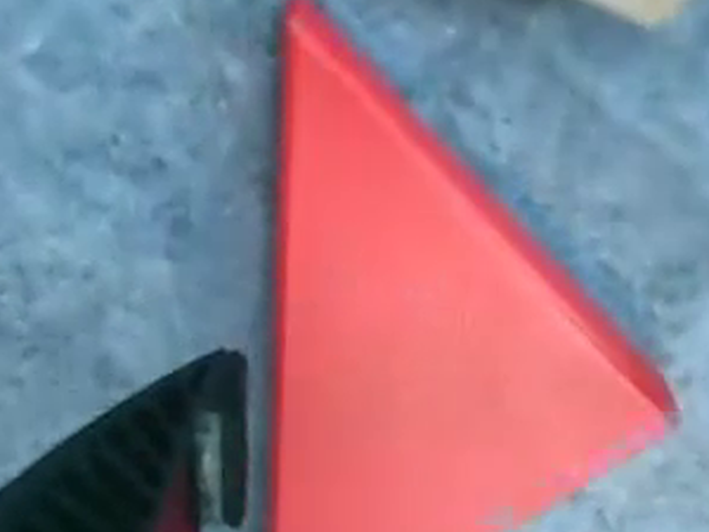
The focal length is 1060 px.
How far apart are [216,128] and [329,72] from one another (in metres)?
0.020

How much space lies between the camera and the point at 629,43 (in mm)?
111

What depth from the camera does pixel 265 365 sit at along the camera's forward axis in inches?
5.30

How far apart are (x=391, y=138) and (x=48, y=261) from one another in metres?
0.048

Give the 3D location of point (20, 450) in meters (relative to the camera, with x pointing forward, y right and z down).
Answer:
(0.144, -0.045, 0.025)

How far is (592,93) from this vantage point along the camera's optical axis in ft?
0.373

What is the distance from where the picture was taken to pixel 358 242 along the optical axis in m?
0.108

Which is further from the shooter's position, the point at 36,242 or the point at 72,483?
the point at 36,242

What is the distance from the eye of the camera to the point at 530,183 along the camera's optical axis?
120 mm

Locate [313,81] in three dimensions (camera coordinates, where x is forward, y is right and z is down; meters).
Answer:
(0.102, -0.004, -0.018)

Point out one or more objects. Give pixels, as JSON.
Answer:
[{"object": "flat red wooden triangle", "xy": [417, 374]}]

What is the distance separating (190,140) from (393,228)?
0.027 meters

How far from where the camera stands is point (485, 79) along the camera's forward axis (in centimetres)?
11.3

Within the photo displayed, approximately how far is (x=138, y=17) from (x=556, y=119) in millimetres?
46

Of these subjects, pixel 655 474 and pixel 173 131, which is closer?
pixel 173 131

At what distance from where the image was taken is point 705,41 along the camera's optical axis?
11.0cm

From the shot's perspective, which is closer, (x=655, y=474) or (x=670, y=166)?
(x=670, y=166)

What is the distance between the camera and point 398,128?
10.3cm
